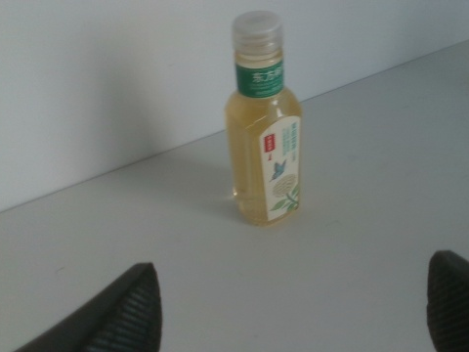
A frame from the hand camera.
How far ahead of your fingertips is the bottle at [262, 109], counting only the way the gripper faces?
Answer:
Something like 26.6 cm.
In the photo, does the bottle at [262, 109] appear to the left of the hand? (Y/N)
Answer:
Y
